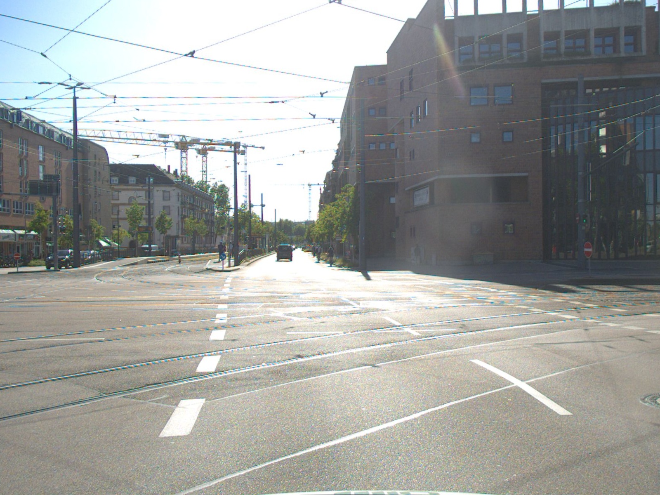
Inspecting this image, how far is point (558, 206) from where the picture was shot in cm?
4912

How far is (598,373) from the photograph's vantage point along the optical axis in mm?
7572

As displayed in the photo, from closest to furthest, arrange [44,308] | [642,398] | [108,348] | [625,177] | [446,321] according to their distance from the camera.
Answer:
1. [642,398]
2. [108,348]
3. [446,321]
4. [44,308]
5. [625,177]

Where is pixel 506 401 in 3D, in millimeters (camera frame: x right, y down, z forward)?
(1728, 1432, 6459)

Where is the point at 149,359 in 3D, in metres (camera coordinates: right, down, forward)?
(-2.63, 1.56, 9.85)

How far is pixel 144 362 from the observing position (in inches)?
377

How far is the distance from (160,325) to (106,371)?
17.1 ft

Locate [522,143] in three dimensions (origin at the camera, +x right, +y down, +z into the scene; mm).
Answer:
(14491, -7416, 49536)

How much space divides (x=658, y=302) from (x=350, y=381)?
38.1 ft

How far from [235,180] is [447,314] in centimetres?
4303

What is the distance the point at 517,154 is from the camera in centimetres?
4962

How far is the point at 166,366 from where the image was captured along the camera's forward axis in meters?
9.23

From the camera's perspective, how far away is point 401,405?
6.44m

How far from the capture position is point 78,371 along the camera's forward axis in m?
9.01

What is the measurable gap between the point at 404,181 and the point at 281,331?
54408mm

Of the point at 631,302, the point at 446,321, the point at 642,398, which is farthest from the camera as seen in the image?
the point at 631,302

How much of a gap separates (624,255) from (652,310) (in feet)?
113

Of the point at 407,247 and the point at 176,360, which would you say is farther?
the point at 407,247

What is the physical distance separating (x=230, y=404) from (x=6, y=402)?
2520mm

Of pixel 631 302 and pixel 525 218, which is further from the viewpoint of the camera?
pixel 525 218

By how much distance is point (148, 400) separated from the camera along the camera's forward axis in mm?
7262

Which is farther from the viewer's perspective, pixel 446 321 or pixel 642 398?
pixel 446 321

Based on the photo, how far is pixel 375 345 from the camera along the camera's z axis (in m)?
10.8
